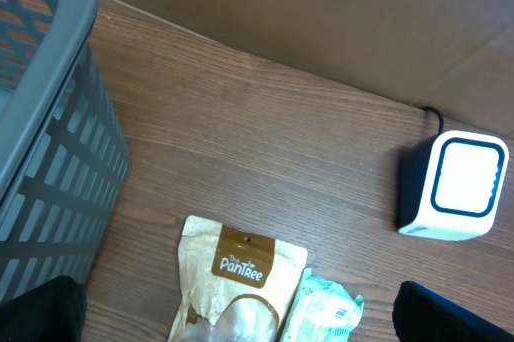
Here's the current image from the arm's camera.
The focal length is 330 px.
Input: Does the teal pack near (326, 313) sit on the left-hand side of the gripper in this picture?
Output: no
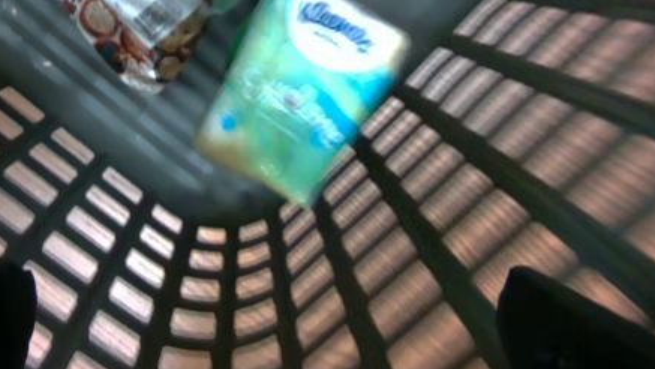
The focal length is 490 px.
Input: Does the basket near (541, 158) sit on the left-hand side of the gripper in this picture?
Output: no
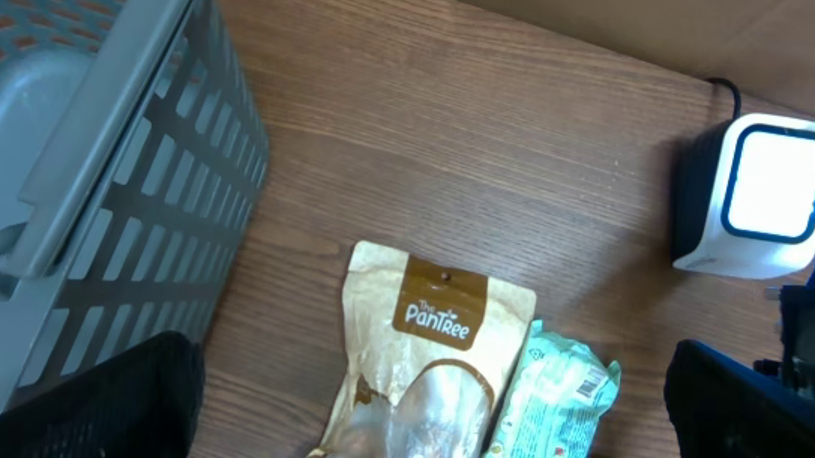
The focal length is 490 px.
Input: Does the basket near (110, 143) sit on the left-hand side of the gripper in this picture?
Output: yes
